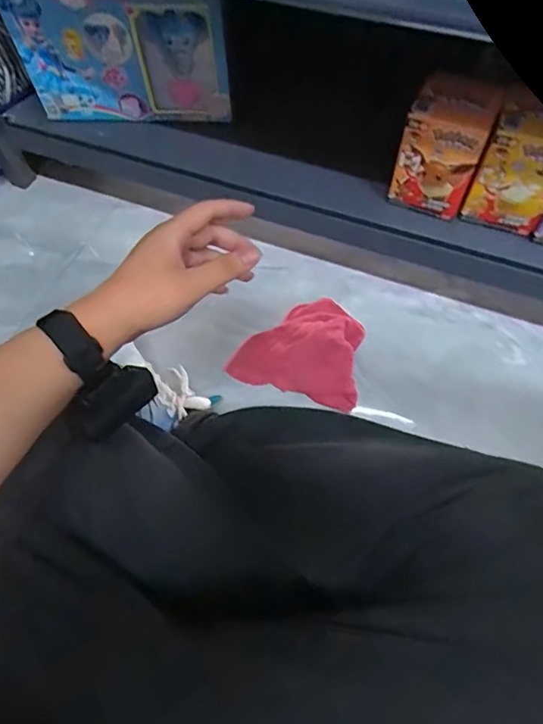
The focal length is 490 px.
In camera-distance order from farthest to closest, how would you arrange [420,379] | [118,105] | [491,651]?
[118,105] > [420,379] > [491,651]

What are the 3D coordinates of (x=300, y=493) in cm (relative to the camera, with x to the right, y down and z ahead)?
(2.4, 11.1, 42.0)

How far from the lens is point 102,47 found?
0.610 m

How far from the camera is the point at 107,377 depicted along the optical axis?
1.209 ft

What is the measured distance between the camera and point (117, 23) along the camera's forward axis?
23.22 inches

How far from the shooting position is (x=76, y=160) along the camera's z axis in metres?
0.794

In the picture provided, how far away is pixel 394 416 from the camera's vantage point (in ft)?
1.940

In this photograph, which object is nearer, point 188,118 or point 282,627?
point 282,627

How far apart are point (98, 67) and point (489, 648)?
2.465 ft

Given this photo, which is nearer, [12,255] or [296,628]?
[296,628]

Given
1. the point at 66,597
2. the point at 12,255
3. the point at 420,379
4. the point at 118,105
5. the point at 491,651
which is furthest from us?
the point at 12,255

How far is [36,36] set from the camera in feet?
2.009

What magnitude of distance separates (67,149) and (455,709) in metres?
0.831

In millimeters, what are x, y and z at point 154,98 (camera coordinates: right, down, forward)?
(-163, -367, 668)

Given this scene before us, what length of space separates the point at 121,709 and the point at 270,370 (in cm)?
36.9

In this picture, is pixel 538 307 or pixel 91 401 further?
pixel 538 307

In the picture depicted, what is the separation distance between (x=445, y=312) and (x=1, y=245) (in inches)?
26.31

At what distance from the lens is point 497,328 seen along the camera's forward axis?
25.83 inches

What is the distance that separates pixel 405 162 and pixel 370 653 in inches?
18.68

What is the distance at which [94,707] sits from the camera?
344 millimetres

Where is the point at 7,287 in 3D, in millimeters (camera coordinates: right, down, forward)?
(-398, -113, 727)

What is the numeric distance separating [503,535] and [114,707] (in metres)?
0.289

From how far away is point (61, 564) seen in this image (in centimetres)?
36.8
